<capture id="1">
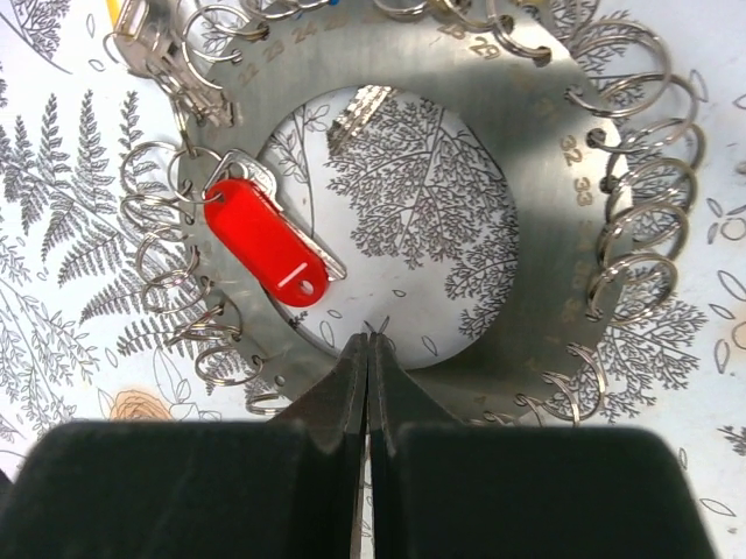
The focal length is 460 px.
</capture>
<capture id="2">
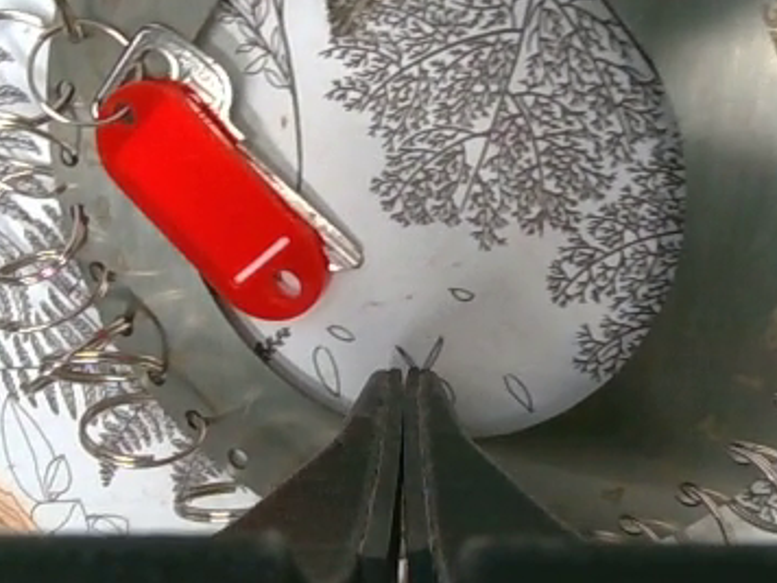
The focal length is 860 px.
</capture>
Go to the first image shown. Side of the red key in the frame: left.
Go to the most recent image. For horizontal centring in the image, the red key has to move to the right.
